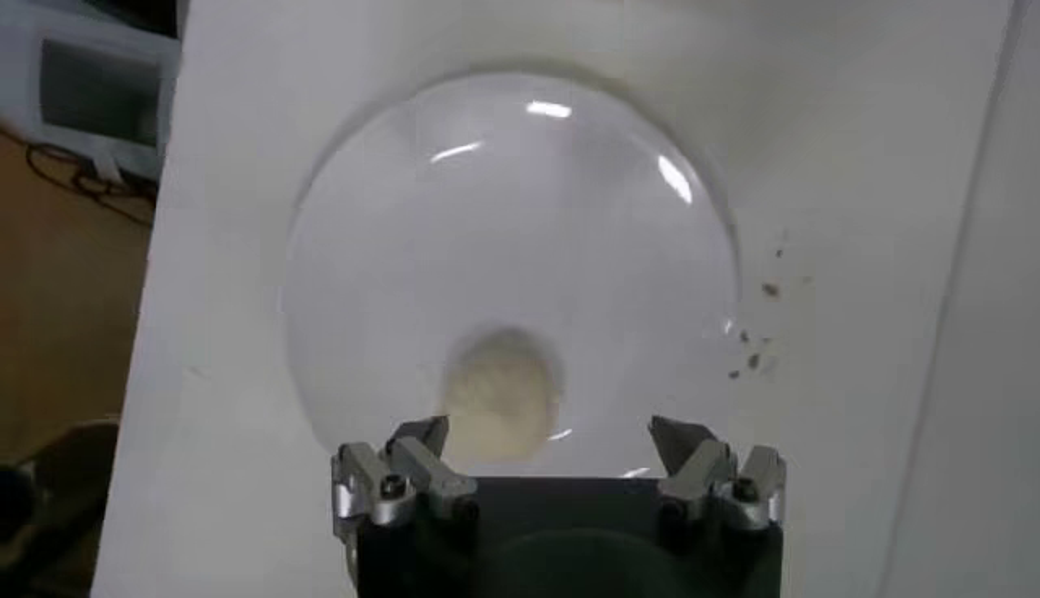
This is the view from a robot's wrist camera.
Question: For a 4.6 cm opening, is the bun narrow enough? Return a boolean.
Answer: false

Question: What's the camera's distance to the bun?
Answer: 38.7 cm

